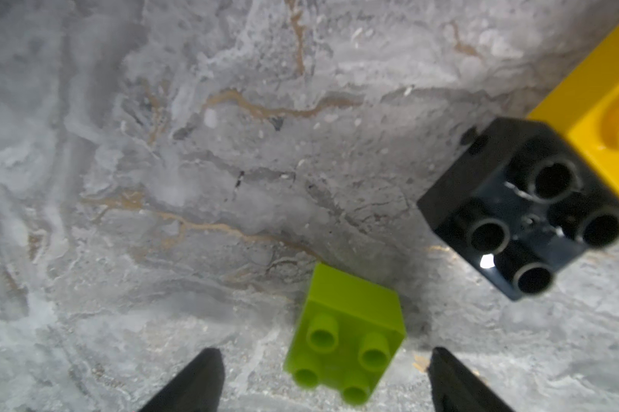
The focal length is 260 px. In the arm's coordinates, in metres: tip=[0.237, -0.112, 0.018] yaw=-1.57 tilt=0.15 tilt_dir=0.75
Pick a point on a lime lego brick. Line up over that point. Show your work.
Lime lego brick: pixel (350, 333)
Where the gripper would land: (326, 366)
Error right in the picture ~ 0.008 m
Error up in the picture ~ 0.023 m
Picture right, in the arm's axes = (cos(yaw), sin(yaw)) = (cos(-1.57), sin(-1.57)) = (0.001, -1.000)
Picture up, in the arm's axes = (-sin(yaw), cos(yaw)) = (1.000, 0.001)
Move = error right * picture right + error up * picture up = 0.008 * (0.001, -1.000) + 0.023 * (1.000, 0.001) = (0.023, -0.008) m
Goal = tip + move = (0.237, -0.112) + (0.023, -0.008) = (0.260, -0.120) m
Length of the move = sqrt(0.023**2 + (-0.008)**2) = 0.024 m
Already lined up (within 0.02 m)? 0.024 >= 0.02, so no
